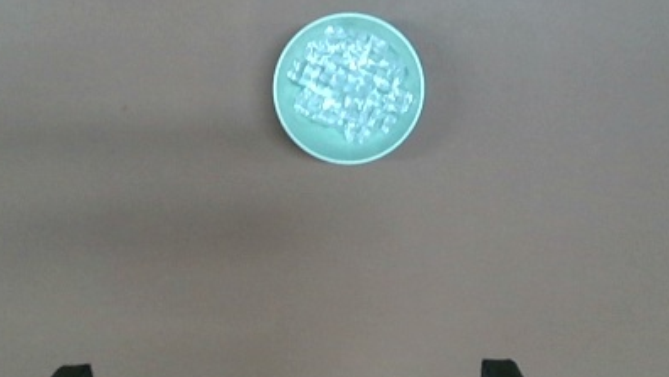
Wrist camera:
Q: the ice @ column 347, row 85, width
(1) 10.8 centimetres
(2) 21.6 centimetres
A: 1
